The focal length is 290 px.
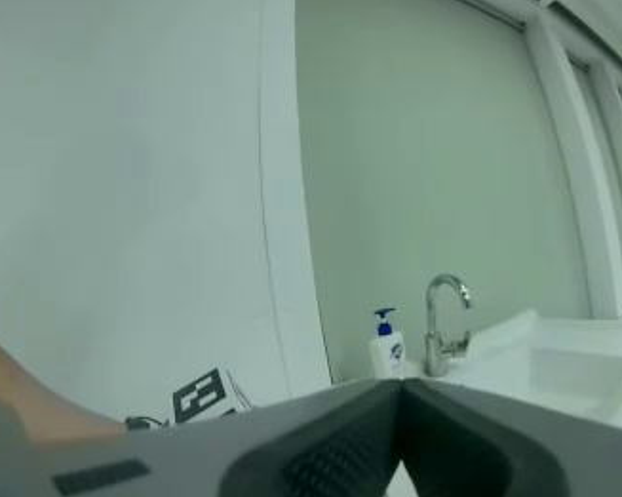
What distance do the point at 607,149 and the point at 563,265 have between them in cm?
148.5

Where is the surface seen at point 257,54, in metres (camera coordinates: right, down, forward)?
(-0.165, -0.502, 0.690)

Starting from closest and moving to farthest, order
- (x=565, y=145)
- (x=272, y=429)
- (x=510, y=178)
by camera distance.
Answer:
(x=272, y=429) < (x=510, y=178) < (x=565, y=145)

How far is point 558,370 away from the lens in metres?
0.562

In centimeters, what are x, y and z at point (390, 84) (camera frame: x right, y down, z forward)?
(28.1, -63.9, 98.8)

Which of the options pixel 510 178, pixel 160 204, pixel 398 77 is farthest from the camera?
pixel 510 178

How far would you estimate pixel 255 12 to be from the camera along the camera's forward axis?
27.59 inches

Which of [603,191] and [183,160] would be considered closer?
[183,160]

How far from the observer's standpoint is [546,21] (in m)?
1.199

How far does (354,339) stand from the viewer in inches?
32.68

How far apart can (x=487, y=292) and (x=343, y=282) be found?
60.9 cm

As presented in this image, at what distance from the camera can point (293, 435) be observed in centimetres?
7.6

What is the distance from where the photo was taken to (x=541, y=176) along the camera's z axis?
1171 mm

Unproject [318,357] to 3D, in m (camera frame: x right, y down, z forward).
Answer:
(0.010, 0.245, 0.641)

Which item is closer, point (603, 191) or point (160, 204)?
point (160, 204)

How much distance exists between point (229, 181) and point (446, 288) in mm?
770

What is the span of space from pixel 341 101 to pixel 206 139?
1.667 ft

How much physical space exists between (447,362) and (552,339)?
346mm

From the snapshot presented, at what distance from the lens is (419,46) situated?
41.67 inches

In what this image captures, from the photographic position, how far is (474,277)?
97.0 centimetres

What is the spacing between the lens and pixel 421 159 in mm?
974

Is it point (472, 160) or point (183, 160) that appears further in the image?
point (472, 160)

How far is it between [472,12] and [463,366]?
75.21 inches
